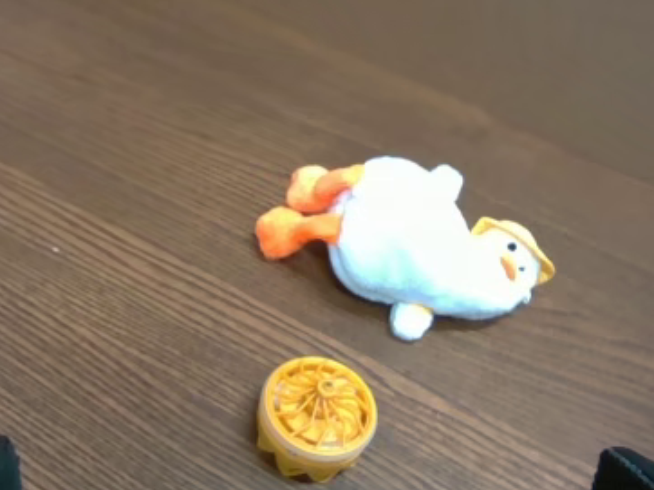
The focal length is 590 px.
Once the image is turned upside down by a half-turn rotation, is the white plush duck at pixel (429, 266) on the right or left of the yellow round toy at pixel (317, 402)?
left

To keep a tool well away from the white plush duck at pixel (429, 266), on which side of the yellow round toy at pixel (317, 402) should it wait, left or right in the image?
left

